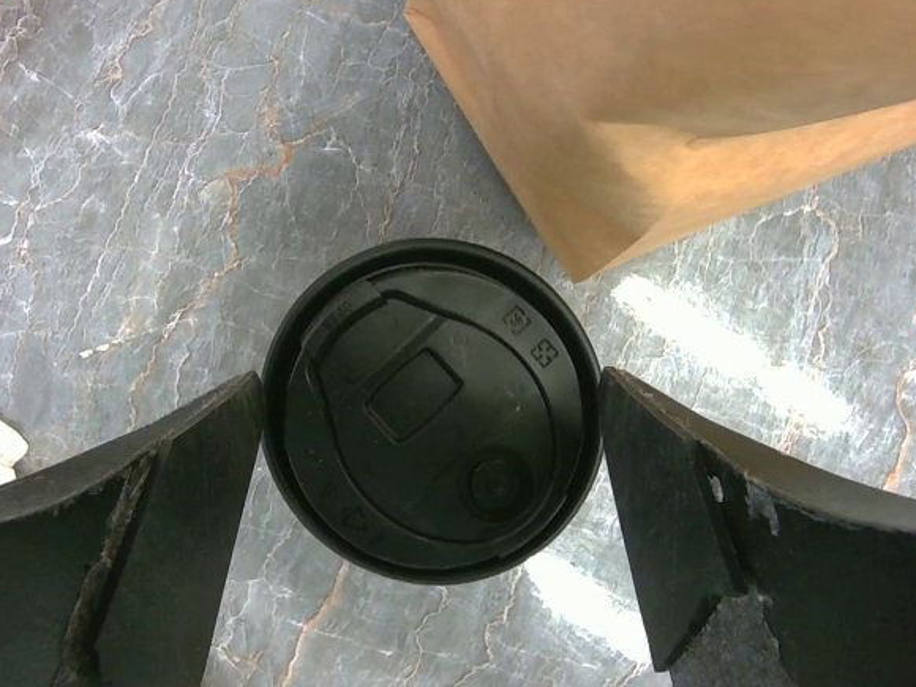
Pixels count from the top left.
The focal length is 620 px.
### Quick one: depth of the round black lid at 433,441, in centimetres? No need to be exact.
Approximately 15 centimetres.

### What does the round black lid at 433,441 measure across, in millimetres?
Approximately 79 millimetres.

